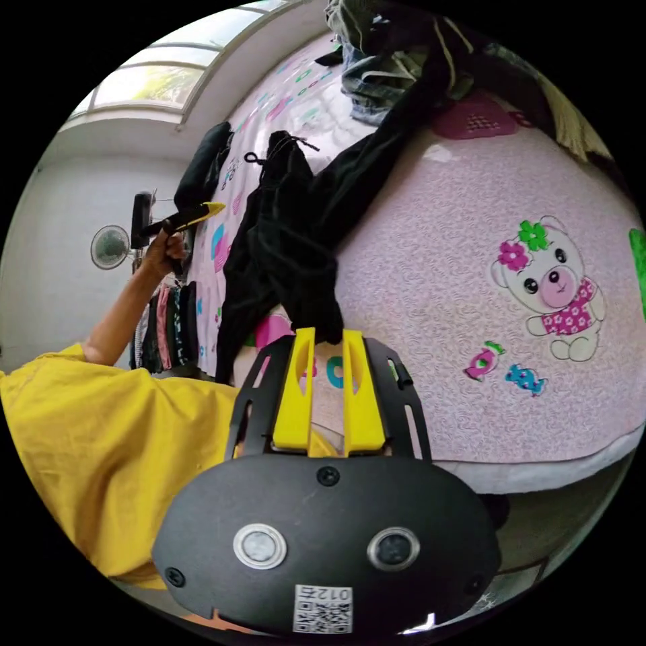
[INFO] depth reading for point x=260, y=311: 11 inches
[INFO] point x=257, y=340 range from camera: 12 inches
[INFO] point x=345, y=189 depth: 6 inches
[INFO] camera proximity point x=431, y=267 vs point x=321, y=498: Point x=321, y=498
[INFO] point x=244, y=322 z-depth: 12 inches
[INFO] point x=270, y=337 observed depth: 11 inches
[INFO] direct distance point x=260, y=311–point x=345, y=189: 8 inches
